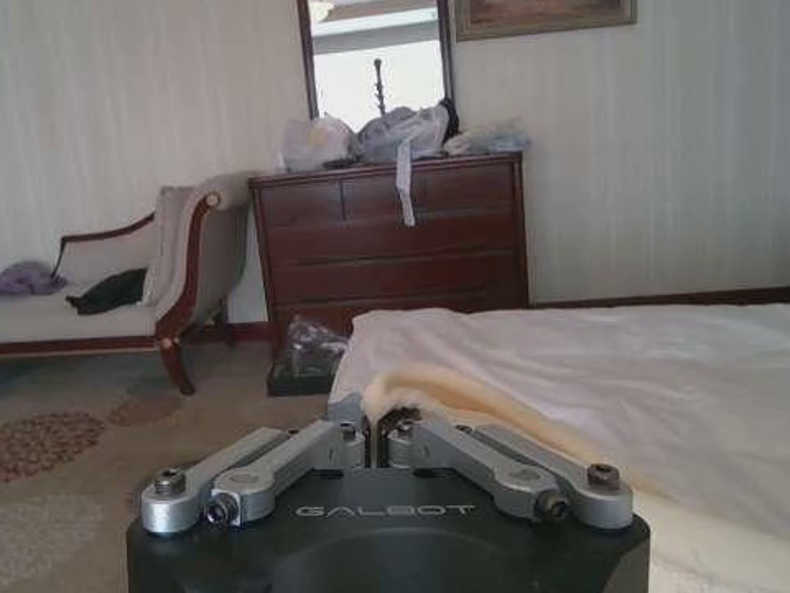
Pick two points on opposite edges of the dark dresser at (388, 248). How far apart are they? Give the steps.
Real size: about 115.3 cm
Opposite edges: (261, 266), (524, 230)
Size in the image = sqrt((524 - 261)^2 + (266 - 230)^2) = 265 px
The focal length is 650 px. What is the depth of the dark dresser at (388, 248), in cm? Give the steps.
Depth = focal length * real size / size in the image = 650 * 115.3 / 265 = 282.8 cm
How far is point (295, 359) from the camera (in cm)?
280.1
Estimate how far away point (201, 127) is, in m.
3.33
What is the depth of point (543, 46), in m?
3.04
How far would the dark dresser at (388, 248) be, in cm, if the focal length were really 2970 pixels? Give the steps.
Depth = focal length * real size / size in the image = 2970 * 115.3 / 265 = 1292.2 cm
